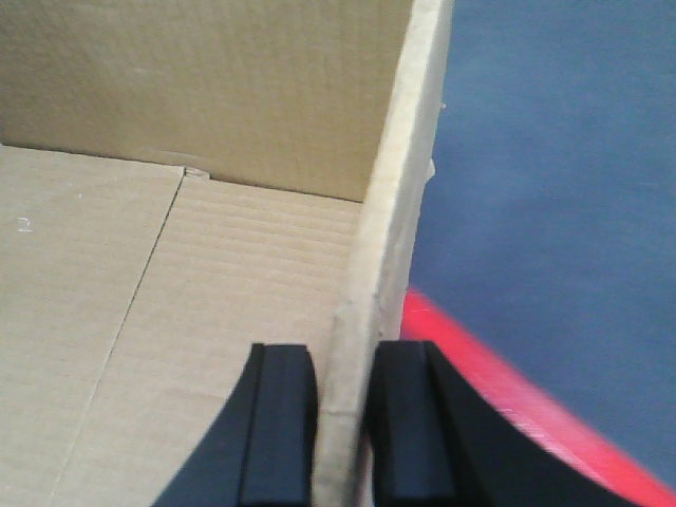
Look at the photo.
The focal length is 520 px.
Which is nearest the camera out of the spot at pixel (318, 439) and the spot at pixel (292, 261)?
Going with the spot at pixel (318, 439).

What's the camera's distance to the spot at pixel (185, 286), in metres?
Depth: 0.302 meters.

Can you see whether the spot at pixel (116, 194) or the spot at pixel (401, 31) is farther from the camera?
The more distant is the spot at pixel (116, 194).

